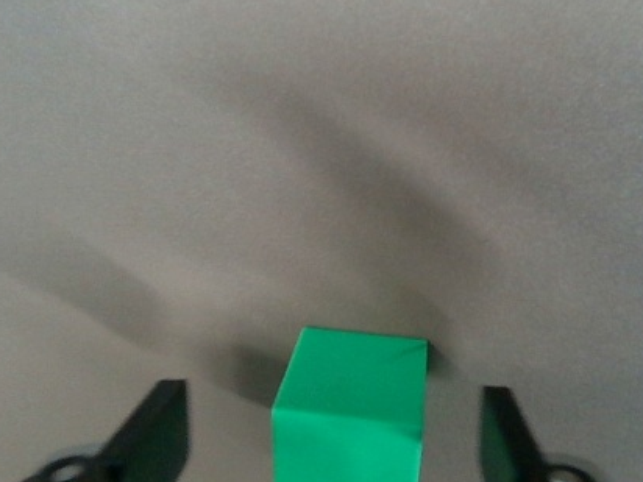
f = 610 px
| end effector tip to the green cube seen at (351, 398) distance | 0.039 metres. |
